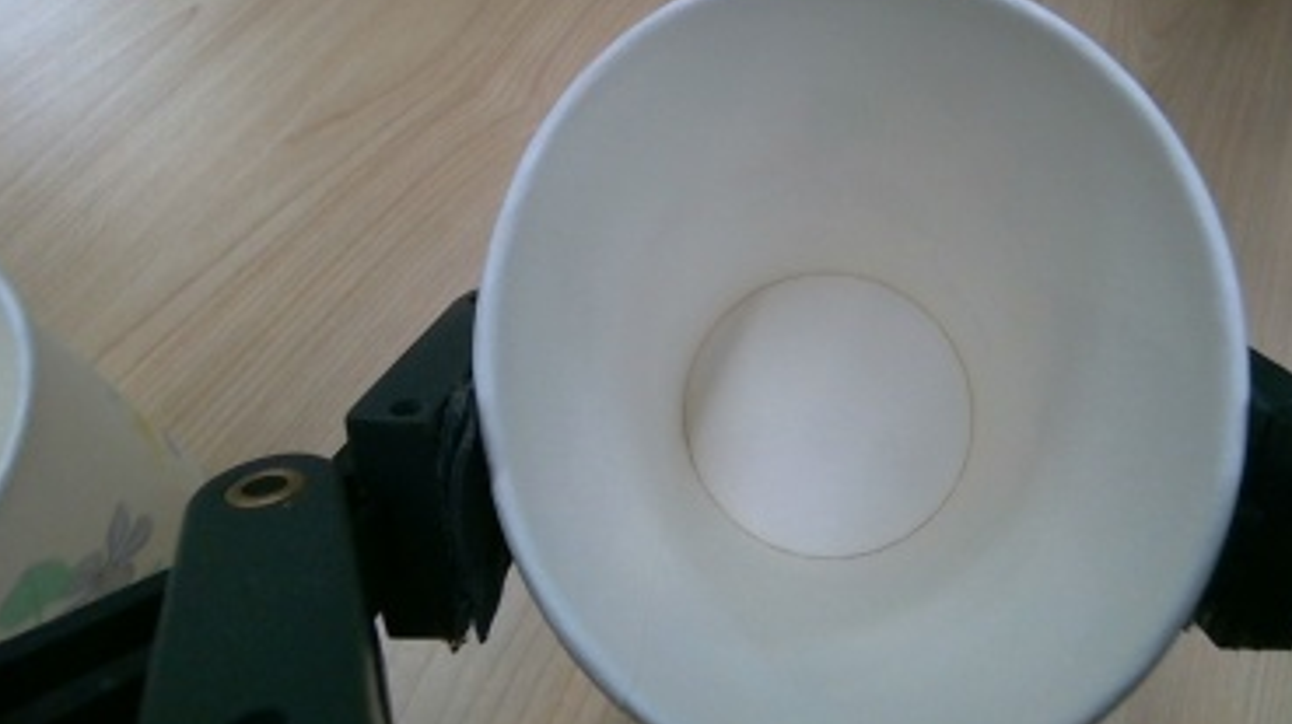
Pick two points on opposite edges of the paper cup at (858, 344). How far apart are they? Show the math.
True size: about 7.3 cm
Endpoints: (477, 344), (1244, 344)
Apparent size = 1244 - 477 = 767 px
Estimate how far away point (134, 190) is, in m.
0.21
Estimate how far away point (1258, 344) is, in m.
0.24
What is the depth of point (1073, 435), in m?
0.09
